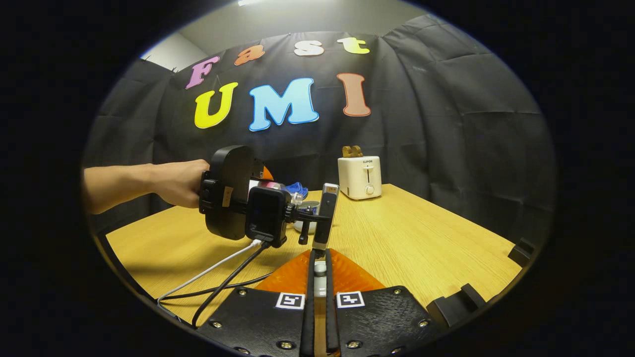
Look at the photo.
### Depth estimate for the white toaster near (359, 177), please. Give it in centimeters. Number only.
54.2

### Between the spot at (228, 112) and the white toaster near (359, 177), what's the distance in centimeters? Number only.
80.6

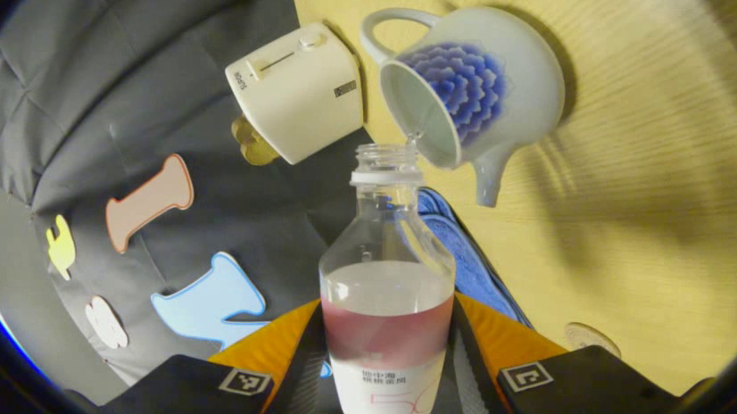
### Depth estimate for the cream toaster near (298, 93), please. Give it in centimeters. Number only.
32.3

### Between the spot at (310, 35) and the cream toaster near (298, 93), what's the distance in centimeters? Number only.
9.3

